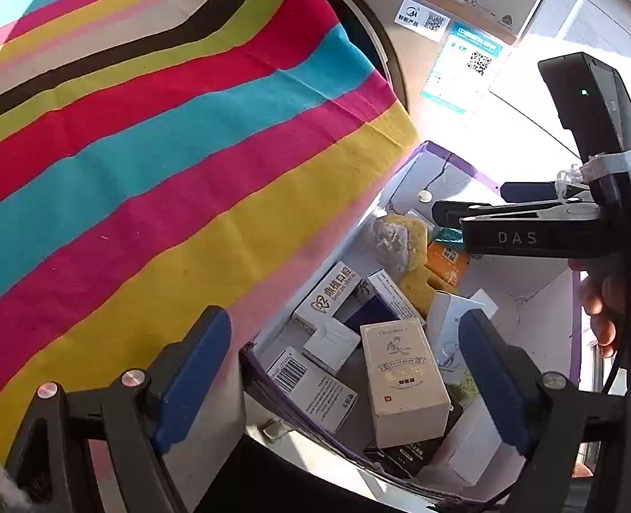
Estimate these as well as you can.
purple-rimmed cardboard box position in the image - [447, 158]
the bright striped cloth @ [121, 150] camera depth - 0.19 m
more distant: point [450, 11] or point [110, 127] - Point [450, 11]
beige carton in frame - Yes
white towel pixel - No white towel visible
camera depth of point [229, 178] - 0.20 m
